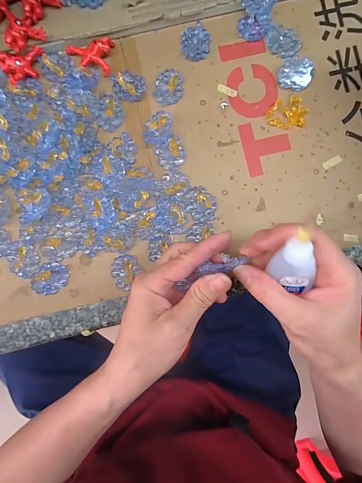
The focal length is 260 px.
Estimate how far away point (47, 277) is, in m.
0.268
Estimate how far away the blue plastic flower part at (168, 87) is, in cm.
27.4
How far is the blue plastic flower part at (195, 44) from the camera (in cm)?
28.0
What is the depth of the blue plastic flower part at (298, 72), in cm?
27.6
